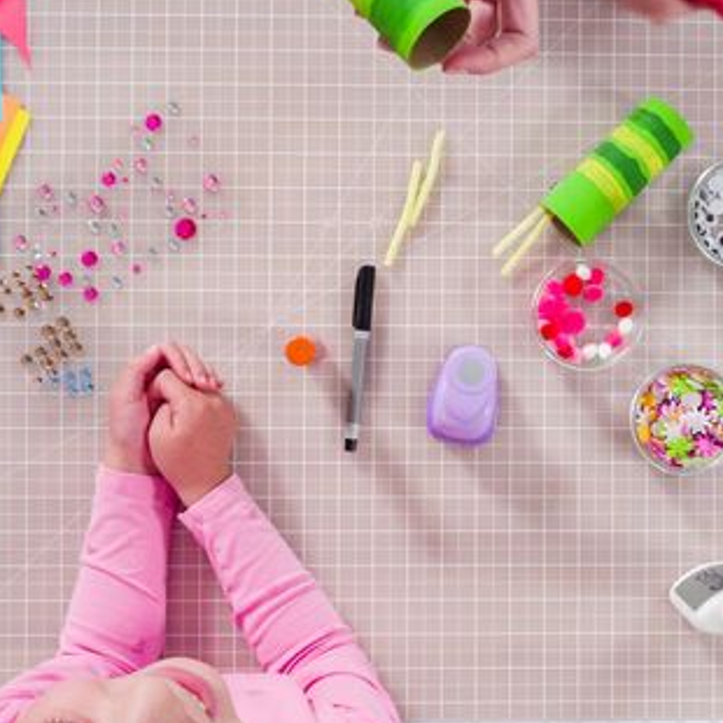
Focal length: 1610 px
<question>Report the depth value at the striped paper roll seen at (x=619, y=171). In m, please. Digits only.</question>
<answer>1.20</answer>
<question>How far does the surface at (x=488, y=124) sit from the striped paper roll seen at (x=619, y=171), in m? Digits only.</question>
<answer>0.11</answer>
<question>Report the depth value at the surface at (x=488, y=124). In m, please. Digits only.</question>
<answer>1.24</answer>
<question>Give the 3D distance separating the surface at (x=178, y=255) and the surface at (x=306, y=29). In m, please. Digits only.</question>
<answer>0.20</answer>
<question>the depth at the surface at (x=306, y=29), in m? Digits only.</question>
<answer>1.23</answer>
